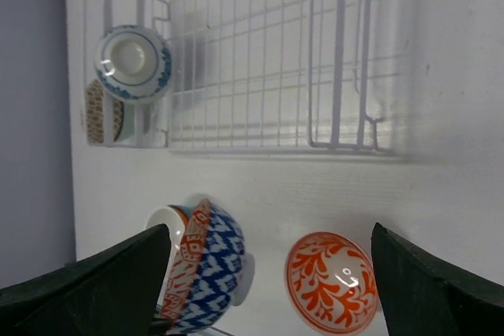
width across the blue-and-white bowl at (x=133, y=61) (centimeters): 10.7
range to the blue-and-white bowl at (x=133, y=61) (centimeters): 49.0
